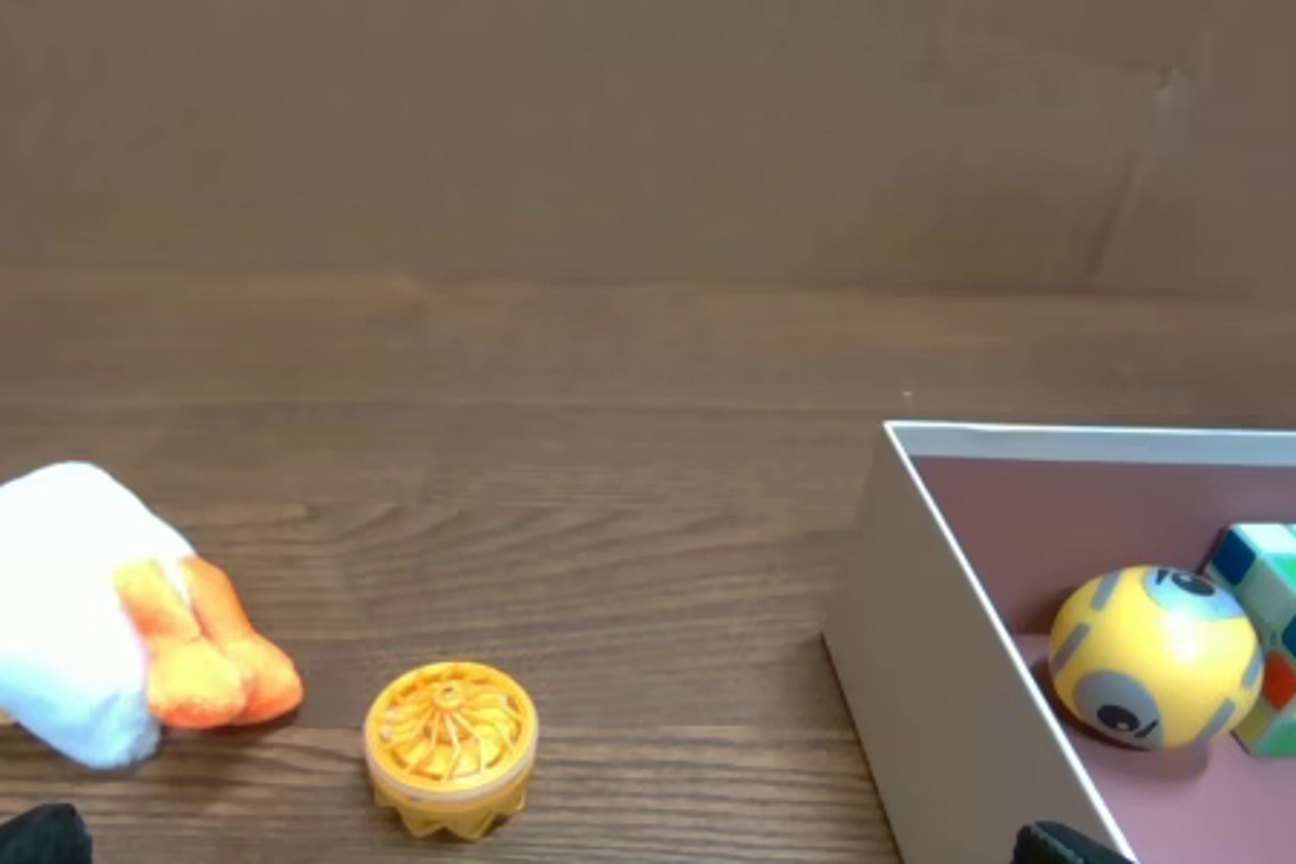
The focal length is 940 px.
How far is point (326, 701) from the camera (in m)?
0.313
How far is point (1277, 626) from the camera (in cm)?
29.7
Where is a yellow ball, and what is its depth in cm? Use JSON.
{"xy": [1156, 643], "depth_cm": 27.7}
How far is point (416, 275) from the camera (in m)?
0.601
